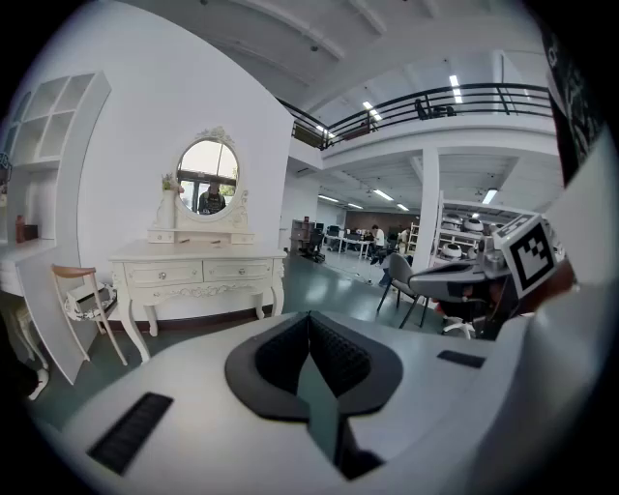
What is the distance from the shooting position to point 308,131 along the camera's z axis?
306.2cm

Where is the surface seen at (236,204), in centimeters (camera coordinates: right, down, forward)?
(-54.5, -30.6, 102.0)

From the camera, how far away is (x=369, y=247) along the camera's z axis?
5565mm

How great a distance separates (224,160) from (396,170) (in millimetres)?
3720

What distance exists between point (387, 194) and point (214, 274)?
5.327m

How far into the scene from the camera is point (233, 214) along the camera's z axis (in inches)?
40.26

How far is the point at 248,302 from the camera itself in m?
1.229

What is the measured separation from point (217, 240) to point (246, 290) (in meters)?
0.452

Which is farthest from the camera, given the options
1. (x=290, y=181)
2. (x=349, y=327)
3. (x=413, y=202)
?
(x=413, y=202)

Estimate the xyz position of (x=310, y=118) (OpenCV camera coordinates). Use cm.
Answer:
(6.0, -305.5, 287.1)

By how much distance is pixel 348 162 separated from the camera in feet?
9.363

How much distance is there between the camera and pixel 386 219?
5479mm

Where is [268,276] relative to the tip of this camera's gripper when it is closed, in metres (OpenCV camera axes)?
(-0.256, 0.147, 0.763)

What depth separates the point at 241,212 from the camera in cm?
105.6

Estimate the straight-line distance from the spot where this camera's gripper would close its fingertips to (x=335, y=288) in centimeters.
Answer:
233.6

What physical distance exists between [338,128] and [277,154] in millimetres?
3204

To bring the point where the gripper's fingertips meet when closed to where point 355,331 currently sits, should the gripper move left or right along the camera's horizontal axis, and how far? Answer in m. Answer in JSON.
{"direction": "right", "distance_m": 0.020}

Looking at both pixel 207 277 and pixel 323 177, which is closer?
pixel 207 277

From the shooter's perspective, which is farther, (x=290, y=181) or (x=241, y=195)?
(x=290, y=181)

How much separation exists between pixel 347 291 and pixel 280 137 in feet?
7.331

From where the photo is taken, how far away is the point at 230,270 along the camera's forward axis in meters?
0.722

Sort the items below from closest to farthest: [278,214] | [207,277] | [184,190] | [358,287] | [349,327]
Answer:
[349,327]
[207,277]
[184,190]
[278,214]
[358,287]

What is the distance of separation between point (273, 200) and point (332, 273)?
7.721 ft

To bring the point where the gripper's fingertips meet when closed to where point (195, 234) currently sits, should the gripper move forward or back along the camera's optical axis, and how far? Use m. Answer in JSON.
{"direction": "forward", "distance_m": 0.762}

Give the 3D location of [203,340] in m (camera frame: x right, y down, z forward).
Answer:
(-0.058, 0.054, 0.062)

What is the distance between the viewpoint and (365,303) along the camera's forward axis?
1.892 meters
